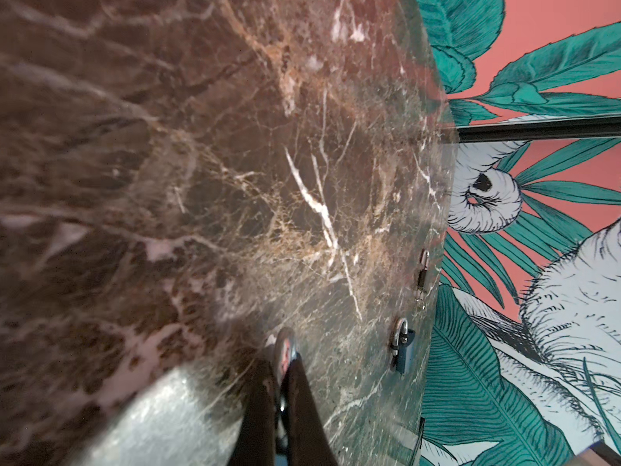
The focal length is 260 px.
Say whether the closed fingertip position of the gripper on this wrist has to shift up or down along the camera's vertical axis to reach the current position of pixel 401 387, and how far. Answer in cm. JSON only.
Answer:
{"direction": "down", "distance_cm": 18.2}

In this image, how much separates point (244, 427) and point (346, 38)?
6.98 inches

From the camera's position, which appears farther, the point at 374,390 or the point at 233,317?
the point at 374,390

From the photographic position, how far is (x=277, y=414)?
7.1 centimetres

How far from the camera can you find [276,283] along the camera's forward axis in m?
0.13

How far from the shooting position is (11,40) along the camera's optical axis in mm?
44

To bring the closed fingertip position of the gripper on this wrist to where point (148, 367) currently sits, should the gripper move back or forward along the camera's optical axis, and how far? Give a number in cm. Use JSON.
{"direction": "back", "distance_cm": 1.7}

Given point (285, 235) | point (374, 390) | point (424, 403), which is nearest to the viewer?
point (285, 235)

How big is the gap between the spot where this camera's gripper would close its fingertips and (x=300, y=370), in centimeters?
1.1

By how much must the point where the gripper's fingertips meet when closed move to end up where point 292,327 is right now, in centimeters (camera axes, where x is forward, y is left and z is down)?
(5.0, 0.0, 0.0)

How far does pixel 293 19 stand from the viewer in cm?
11.2

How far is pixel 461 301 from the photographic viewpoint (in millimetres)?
724

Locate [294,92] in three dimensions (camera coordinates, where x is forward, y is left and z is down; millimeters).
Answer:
(119, 8, -61)

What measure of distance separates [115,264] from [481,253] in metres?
0.79

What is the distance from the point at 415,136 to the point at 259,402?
308mm

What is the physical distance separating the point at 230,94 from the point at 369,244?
0.17 metres

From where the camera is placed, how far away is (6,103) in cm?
4.5

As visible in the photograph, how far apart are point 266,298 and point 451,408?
0.83m

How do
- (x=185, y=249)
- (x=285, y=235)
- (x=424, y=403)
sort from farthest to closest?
(x=424, y=403) > (x=285, y=235) > (x=185, y=249)

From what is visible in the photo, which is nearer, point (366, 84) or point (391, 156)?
point (366, 84)

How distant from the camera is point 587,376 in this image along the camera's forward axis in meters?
0.61

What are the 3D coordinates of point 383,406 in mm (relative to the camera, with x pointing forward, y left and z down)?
(356, -92, 208)

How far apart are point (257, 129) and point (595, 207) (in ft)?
2.57

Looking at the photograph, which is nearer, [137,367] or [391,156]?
[137,367]

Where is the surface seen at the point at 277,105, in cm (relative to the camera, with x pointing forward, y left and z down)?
(11.1, 1.5, -5.2)

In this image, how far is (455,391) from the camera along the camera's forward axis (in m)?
0.74

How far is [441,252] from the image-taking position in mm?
641
